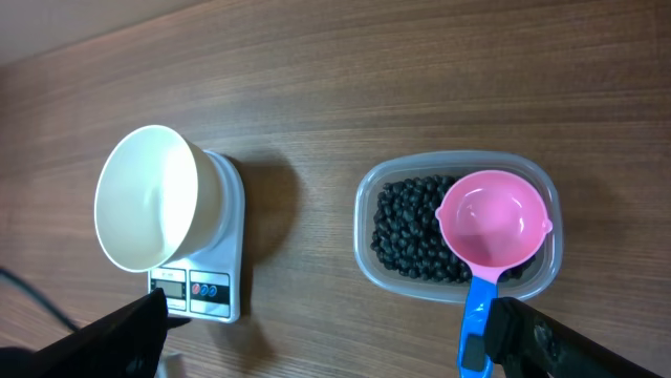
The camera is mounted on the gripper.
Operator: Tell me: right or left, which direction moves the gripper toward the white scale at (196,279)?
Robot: left
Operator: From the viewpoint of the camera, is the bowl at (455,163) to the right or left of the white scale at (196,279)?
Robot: right
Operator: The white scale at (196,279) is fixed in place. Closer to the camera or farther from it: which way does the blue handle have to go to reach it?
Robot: farther
